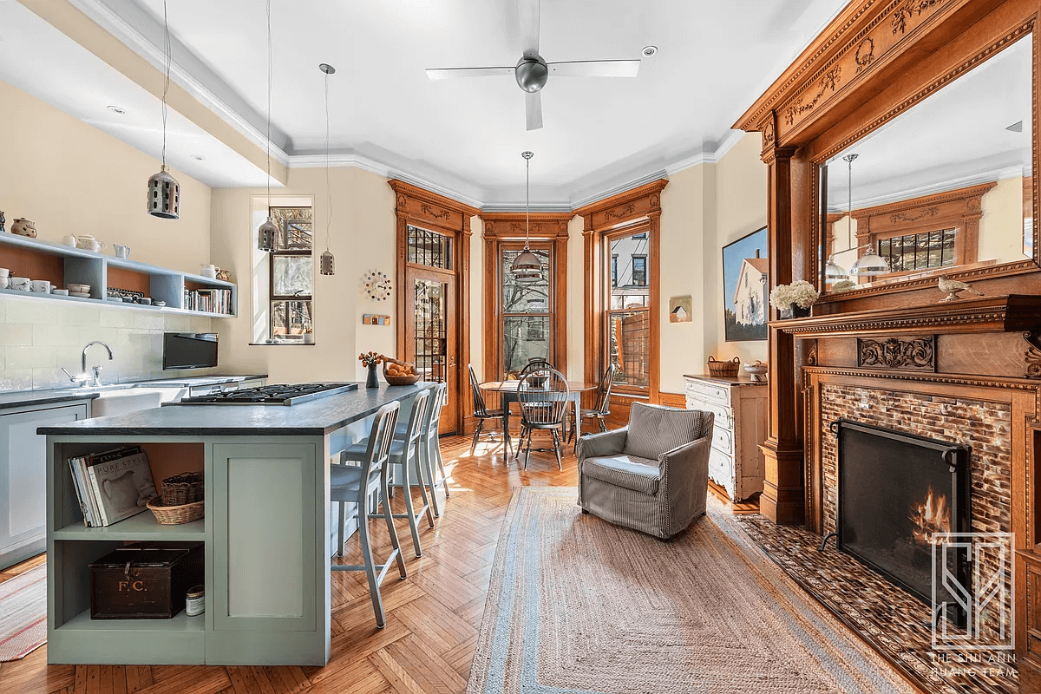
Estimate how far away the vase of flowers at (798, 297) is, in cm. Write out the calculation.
Opposite edges: (770, 304), (813, 286)
Actual size ≈ 28.5 cm
Size in pixels = √((813 − 770)² + (304 − 286)²) = 47 px
Focal length ≈ 470 px
Distance = focal length × actual size ÷ size in pixels = 470 × 28.5 ÷ 47 = 285.0 cm
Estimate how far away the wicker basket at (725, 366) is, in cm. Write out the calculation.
Opposite edges: (707, 366), (739, 367)
Actual size ≈ 28.2 cm
Size in pixels = √((739 − 707)² + (367 − 366)²) = 32 px
Distance = focal length × actual size ÷ size in pixels = 470 × 28.2 ÷ 32 = 414.2 cm
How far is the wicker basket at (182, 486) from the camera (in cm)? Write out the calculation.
Opposite edges: (161, 489), (204, 489)
Actual size ≈ 16.5 cm
Size in pixels = 204 − 161 = 43 px
Distance = focal length × actual size ÷ size in pixels = 470 × 16.5 ÷ 43 = 180.3 cm
